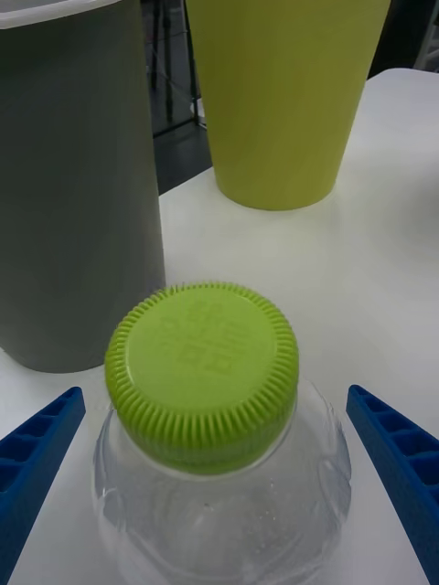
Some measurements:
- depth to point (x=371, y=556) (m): 0.201
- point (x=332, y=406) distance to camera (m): 0.262
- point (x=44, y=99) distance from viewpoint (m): 0.147
